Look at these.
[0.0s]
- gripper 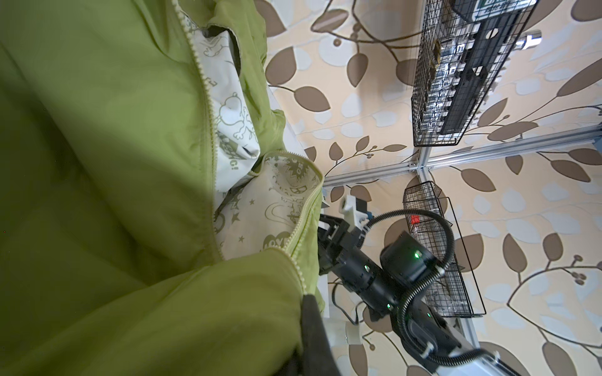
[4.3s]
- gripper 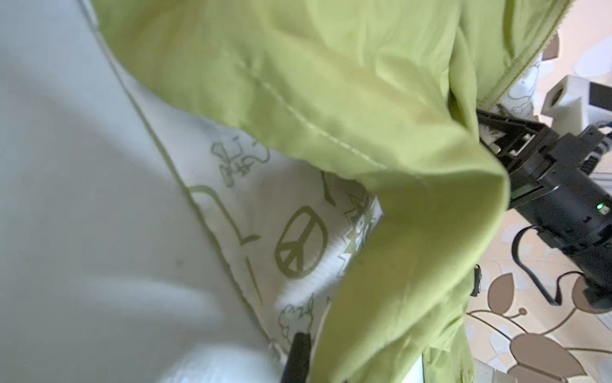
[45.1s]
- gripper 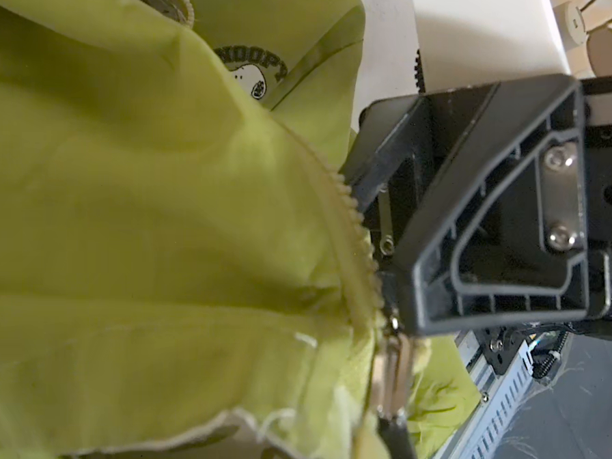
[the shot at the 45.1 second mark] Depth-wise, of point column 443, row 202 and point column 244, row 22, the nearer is point column 443, row 202.
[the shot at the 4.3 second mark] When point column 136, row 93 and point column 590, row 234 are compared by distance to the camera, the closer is point column 136, row 93.
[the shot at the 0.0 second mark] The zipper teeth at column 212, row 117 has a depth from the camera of 7.0in.
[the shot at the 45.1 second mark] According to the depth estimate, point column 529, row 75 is 5.5in from the camera.
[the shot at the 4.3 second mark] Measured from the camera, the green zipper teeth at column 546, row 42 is 8.0in away.
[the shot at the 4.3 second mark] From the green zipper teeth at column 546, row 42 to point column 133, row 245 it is 11.5in.
